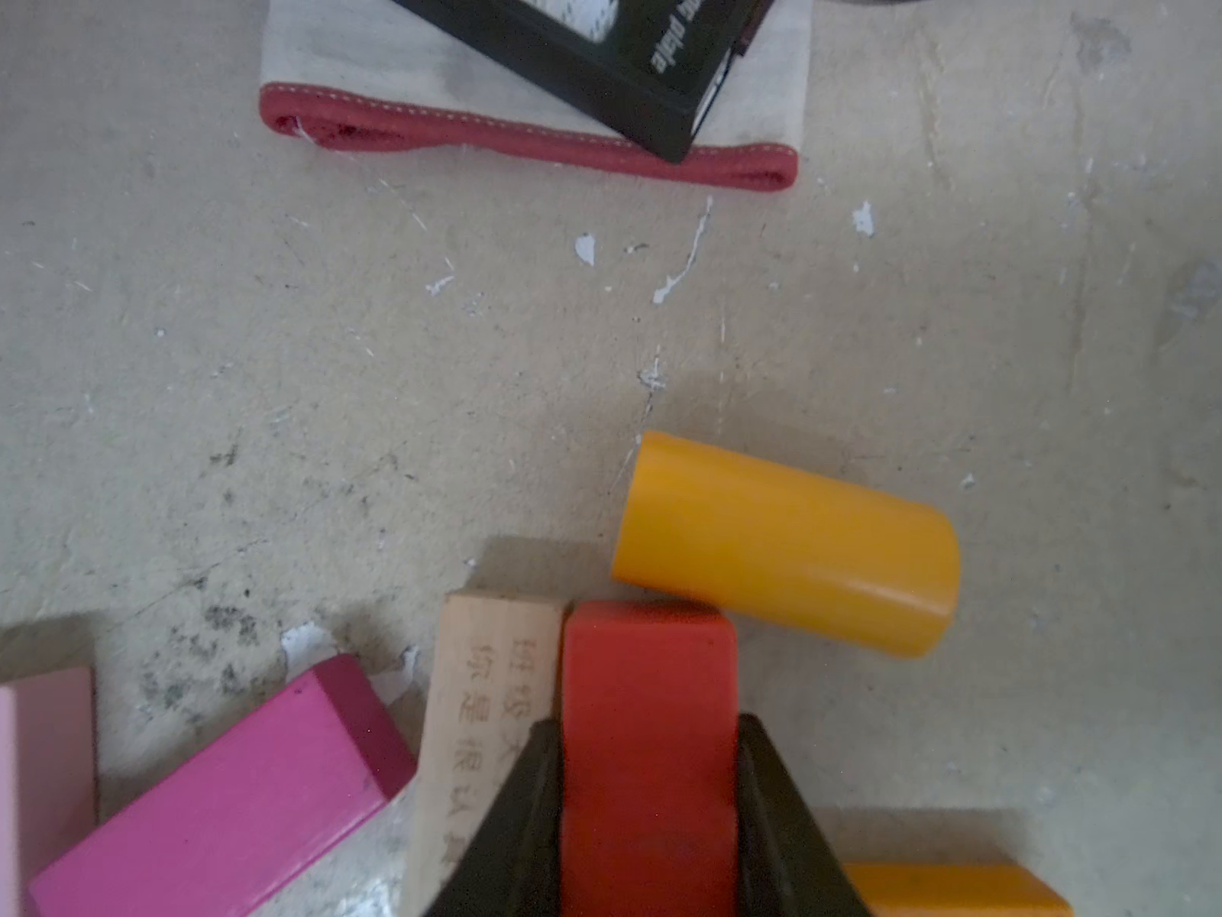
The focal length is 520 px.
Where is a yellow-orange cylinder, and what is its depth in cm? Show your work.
Pixel: (775, 542)
Edge pixels: (627, 503), (957, 592)
Size in the image = √((957 - 627)² + (592 - 503)²) = 342 px
Real size ≈ 6.2 cm
Distance from the camera = focal length × real size / size in the image = 520 × 6.2 / 342 = 9.4 cm
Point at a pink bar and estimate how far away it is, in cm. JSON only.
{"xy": [307, 769], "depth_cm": 9.7}
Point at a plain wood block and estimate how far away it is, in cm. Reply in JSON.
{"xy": [496, 670], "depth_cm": 10.2}
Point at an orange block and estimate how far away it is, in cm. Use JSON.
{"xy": [1010, 883], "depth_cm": 10.4}
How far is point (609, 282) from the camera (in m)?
0.13
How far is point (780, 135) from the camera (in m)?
0.13
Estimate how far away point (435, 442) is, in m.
0.12
